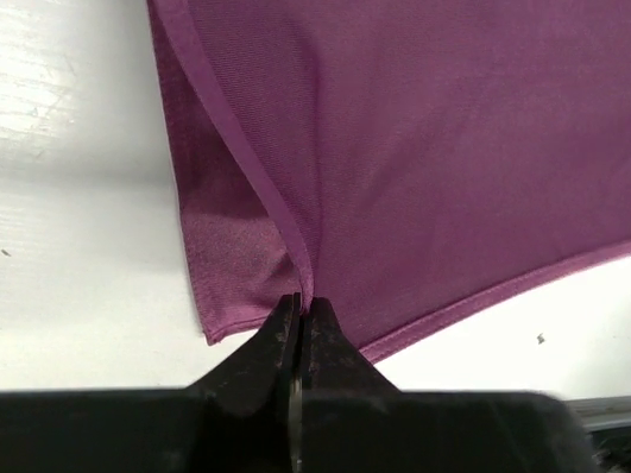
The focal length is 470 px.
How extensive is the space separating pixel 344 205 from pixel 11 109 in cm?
11.8

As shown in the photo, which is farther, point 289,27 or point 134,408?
point 289,27

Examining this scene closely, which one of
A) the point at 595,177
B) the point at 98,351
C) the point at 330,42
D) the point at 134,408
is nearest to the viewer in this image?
the point at 134,408

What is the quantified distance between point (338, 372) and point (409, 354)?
0.203 metres

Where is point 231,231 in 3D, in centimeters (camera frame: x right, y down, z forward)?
(-3.3, -0.2, 18.5)

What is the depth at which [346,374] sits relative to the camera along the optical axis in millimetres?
83

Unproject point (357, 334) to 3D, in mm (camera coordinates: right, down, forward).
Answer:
(21, 49, 232)

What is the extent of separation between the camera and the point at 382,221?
20.4cm

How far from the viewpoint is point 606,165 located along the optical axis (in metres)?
0.237

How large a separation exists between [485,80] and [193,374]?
0.187 metres

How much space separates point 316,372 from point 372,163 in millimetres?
119

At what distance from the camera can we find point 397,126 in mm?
183

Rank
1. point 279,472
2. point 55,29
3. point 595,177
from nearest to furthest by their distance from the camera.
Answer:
point 279,472 → point 55,29 → point 595,177

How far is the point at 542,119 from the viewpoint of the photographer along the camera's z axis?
0.207 m

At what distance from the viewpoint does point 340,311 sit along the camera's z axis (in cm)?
21.9

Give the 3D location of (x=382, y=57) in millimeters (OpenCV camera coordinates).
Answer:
(24, -63, 167)

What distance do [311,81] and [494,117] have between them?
8.5cm

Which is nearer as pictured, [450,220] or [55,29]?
[55,29]

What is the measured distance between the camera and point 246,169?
17.2cm

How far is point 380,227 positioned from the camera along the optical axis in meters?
0.205

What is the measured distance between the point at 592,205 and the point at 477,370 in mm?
131

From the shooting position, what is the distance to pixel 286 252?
0.640 feet
